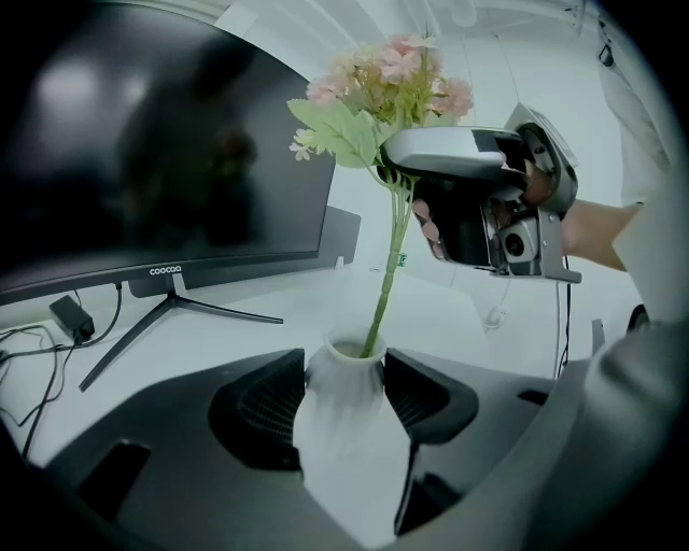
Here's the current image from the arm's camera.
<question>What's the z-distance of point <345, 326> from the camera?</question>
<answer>9.7 centimetres</answer>
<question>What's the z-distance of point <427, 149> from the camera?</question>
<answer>7.3 centimetres</answer>
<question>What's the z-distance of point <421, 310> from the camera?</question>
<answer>43.2 centimetres</answer>
